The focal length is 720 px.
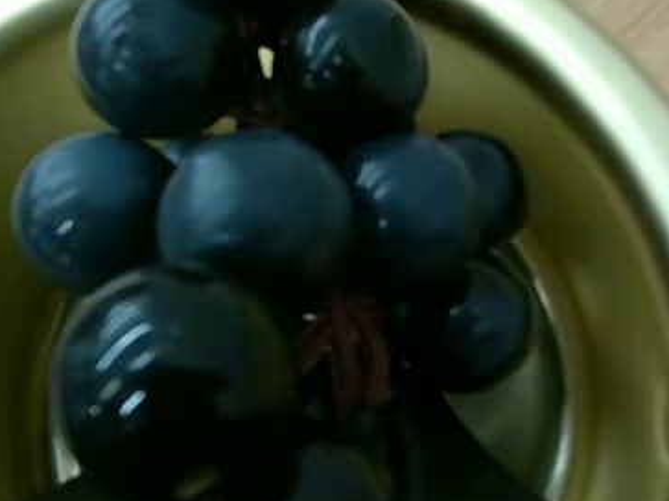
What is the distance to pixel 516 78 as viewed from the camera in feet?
0.358

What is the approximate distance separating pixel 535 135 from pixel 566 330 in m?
0.052

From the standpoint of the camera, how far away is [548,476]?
0.150 meters

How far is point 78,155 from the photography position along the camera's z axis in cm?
9.0

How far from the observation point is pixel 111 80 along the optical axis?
8.8 cm

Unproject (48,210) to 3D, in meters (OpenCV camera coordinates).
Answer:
(-0.033, -0.005, 0.088)

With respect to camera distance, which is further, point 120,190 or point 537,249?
point 537,249

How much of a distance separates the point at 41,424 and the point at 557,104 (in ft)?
0.462

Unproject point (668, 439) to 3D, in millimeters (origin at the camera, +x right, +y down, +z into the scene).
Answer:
(48, 27, 100)

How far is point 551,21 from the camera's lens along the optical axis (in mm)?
102

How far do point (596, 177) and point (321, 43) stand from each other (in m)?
0.048

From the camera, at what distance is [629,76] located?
3.85 inches

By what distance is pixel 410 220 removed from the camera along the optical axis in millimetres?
87

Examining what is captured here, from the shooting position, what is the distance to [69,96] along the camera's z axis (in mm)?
142

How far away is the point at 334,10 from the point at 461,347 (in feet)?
0.159
